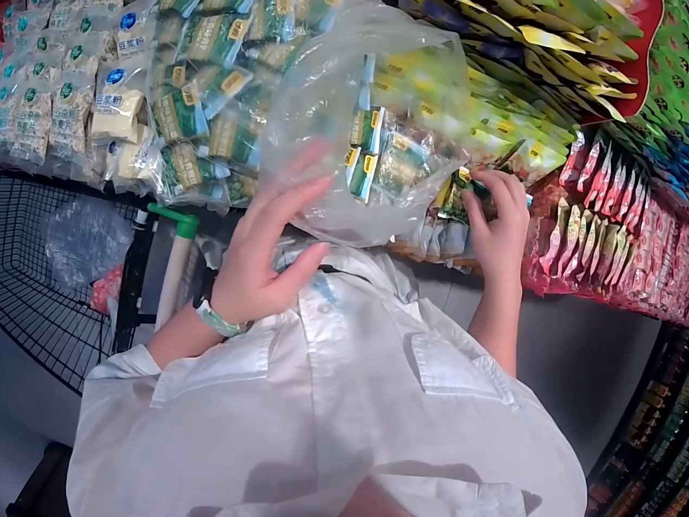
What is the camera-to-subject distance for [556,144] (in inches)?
14.59

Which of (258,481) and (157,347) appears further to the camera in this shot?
(157,347)

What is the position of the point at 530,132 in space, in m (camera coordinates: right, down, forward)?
(0.237, -0.164, 0.357)

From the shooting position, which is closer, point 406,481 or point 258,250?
point 406,481

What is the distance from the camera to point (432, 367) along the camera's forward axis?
24.1cm

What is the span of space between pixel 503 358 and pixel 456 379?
193 millimetres

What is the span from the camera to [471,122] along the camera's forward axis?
34.4 cm

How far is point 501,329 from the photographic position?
0.38 m

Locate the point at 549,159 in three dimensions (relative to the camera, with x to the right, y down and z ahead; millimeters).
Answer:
(283, -140, 384)

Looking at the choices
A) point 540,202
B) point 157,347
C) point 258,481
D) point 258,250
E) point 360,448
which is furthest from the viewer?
point 540,202

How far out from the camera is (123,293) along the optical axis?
789 mm

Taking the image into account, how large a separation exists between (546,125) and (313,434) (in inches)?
17.24

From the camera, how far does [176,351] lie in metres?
0.30

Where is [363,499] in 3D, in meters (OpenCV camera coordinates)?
(0.009, 0.128, 0.144)

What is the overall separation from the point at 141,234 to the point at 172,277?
561mm

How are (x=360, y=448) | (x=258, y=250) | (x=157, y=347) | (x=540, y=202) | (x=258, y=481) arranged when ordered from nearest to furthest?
(x=258, y=481) < (x=360, y=448) < (x=258, y=250) < (x=157, y=347) < (x=540, y=202)

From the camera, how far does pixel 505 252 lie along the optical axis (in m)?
0.35

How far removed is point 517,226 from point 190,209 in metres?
0.43

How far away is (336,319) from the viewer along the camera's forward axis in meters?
0.29

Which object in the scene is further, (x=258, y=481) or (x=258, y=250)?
(x=258, y=250)

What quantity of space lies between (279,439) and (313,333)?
0.388 feet

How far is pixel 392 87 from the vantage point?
33.1 cm

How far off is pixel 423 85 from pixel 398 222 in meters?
0.16
